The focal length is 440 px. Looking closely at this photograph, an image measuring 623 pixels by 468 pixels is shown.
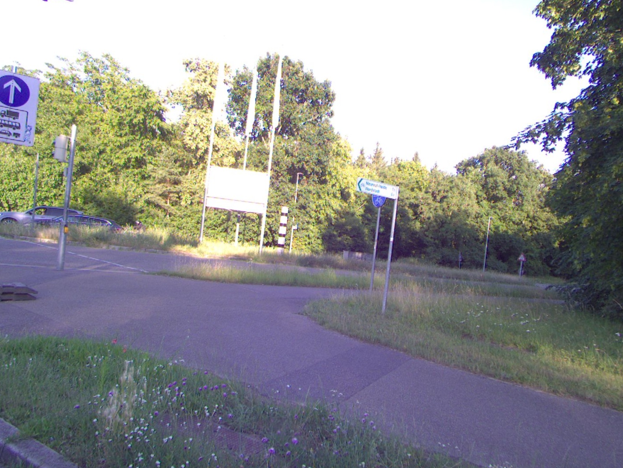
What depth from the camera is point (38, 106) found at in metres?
6.29

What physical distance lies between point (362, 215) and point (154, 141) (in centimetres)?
2896

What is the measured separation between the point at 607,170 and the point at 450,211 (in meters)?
57.5

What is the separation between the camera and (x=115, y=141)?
47898 mm

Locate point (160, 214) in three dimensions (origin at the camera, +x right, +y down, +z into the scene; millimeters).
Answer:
(-14549, -1774, 42496)

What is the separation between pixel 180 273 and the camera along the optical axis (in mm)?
12774

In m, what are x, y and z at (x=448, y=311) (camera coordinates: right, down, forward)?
(3.02, 1.64, 9.57)

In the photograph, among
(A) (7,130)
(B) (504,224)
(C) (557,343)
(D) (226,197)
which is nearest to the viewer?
(A) (7,130)

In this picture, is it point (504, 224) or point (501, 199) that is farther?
point (501, 199)

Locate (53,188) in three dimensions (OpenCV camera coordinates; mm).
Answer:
(-23539, -3908, 40349)

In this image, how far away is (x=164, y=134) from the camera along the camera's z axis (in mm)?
50788

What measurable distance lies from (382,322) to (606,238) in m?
6.01

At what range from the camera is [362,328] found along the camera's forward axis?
23.8 ft

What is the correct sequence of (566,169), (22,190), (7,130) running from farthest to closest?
(22,190)
(566,169)
(7,130)

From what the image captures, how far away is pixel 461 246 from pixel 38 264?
60079 millimetres

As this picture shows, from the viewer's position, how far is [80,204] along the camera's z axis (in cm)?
3951

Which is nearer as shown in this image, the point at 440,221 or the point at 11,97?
the point at 11,97

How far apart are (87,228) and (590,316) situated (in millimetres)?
20620

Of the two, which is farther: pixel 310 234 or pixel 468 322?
pixel 310 234

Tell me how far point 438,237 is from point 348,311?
5898 centimetres

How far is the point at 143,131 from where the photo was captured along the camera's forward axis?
49.4 m

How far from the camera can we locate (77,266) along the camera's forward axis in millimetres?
12488

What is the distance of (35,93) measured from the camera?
6.08m
